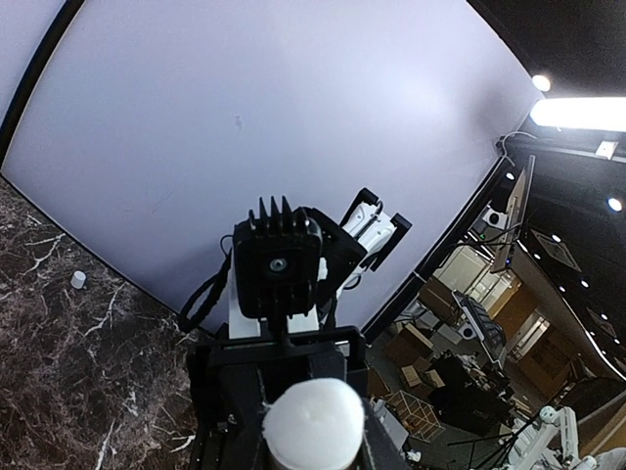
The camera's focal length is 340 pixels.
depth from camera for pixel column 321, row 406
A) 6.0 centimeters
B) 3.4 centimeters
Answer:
A)
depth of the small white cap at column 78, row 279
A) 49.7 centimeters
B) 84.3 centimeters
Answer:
A)
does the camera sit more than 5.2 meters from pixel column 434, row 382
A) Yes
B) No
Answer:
B)
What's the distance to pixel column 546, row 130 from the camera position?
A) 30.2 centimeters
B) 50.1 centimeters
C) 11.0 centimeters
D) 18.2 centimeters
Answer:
B)
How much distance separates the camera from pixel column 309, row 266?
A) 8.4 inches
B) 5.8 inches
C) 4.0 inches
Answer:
B)
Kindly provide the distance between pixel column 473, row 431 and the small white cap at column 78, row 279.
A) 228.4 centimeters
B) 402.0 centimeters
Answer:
B)
